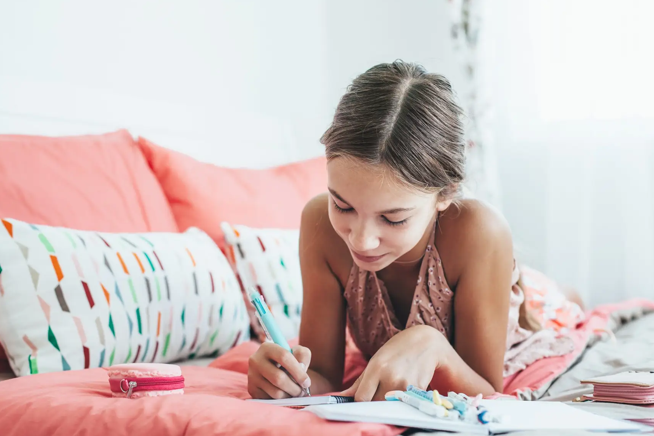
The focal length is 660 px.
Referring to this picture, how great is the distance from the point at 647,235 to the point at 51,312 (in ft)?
6.46

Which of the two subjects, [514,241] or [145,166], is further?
[514,241]

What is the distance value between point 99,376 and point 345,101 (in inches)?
22.9

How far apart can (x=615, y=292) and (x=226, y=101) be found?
5.13 feet

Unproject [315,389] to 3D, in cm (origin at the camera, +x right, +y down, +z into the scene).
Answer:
(-2, 29, 110)

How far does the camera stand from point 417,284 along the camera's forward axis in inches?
47.6

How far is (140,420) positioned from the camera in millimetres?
757

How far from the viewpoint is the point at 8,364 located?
1.21 metres

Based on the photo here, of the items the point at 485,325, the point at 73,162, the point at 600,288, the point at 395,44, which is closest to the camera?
the point at 485,325

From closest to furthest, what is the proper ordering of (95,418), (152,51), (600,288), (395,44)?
(95,418), (152,51), (600,288), (395,44)

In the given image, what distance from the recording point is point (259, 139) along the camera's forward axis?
7.63 ft

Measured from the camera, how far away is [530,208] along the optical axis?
2558mm

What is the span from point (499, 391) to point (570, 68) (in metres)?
1.64

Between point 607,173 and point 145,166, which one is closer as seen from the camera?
point 145,166

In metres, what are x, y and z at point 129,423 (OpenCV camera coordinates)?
(-0.23, 0.24, 0.76)

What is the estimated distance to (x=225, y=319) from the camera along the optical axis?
1.42 meters

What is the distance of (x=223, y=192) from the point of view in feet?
5.79

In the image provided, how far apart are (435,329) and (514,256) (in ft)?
1.05

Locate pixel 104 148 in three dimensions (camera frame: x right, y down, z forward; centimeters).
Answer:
(-53, -16, 156)

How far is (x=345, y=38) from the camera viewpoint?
9.54ft

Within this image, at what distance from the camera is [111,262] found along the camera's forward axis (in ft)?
4.03

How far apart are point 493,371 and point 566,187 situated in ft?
4.86

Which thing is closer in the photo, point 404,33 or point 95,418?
point 95,418
